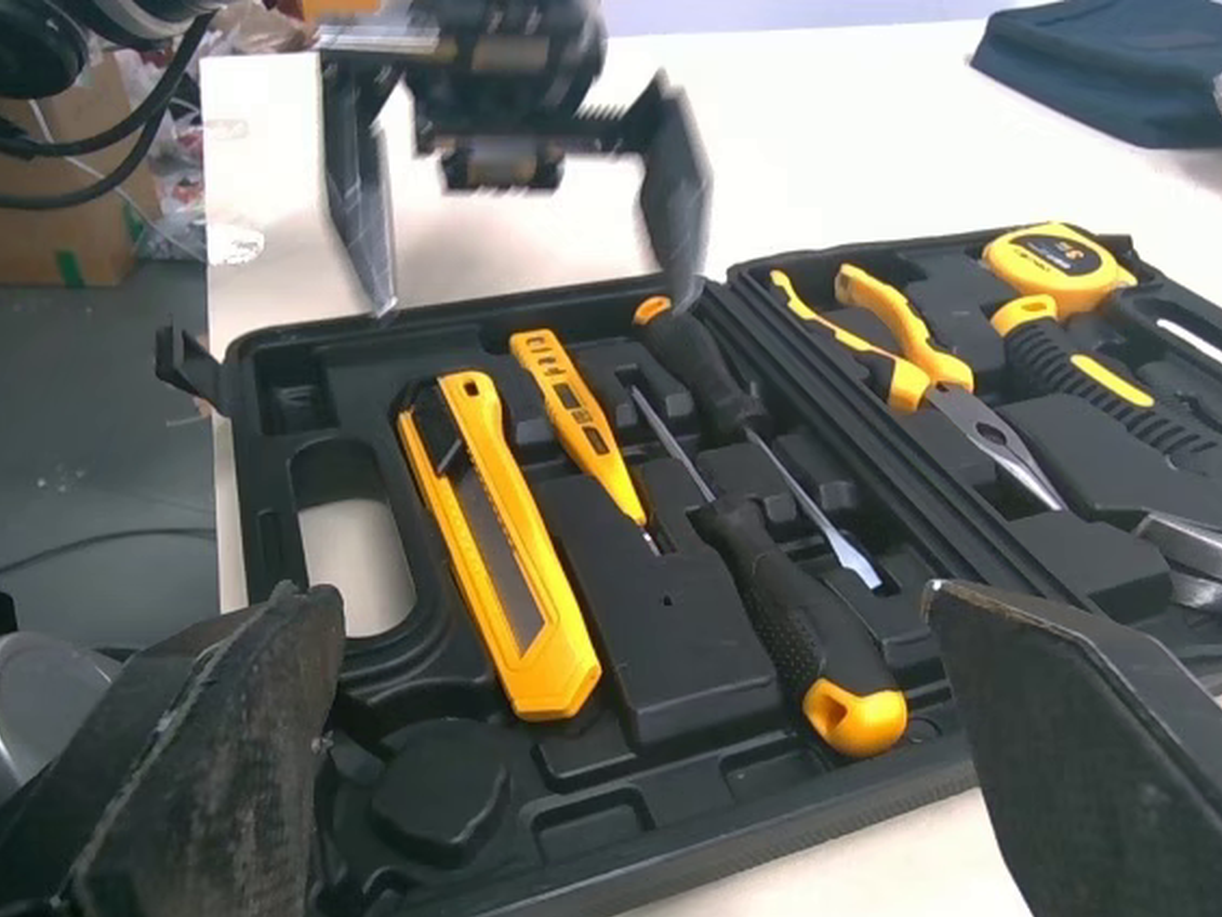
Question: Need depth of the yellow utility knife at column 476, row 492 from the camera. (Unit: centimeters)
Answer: 25.3

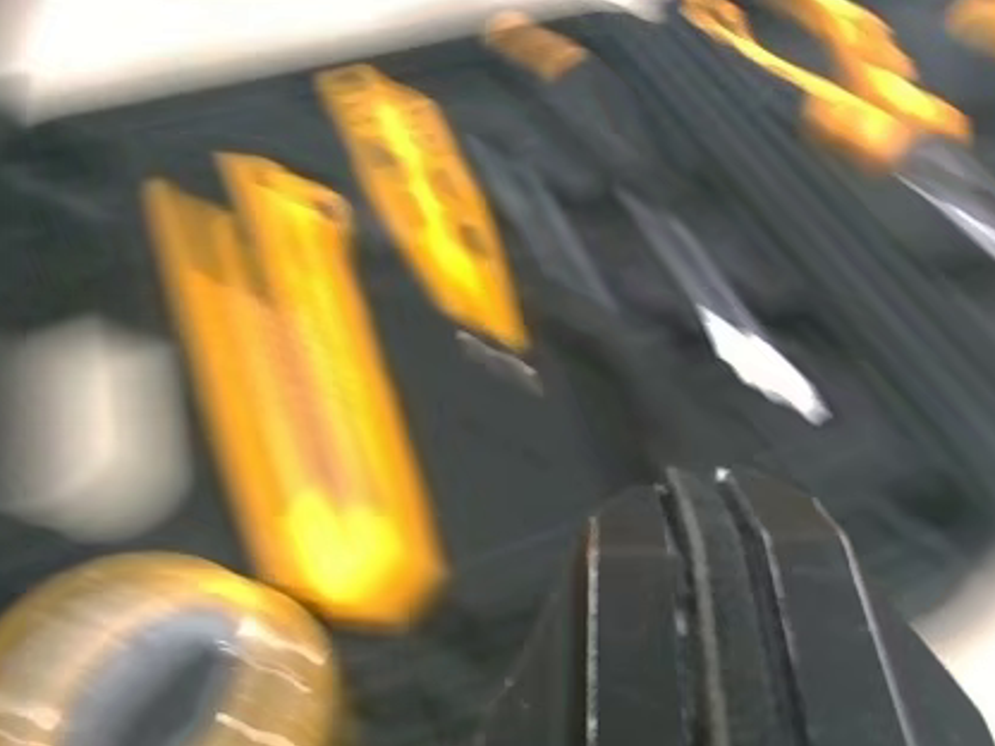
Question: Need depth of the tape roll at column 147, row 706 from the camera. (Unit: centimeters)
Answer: 15.0

